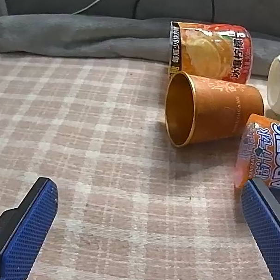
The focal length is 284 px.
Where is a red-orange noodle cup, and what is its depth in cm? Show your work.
Pixel: (210, 52)
Endpoints: (171, 50), (253, 55)
Size in pixels = sqrt((253 - 171)^2 + (55 - 50)^2) = 82 px
Physical size: about 9.5 cm
Distance from the camera = focal length * physical size / size in pixels = 284 * 9.5 / 82 = 32.9 cm
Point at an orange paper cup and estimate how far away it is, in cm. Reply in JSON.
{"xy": [208, 107], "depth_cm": 24.2}
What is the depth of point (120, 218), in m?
0.208
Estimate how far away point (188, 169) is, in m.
0.256
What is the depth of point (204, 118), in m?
0.241
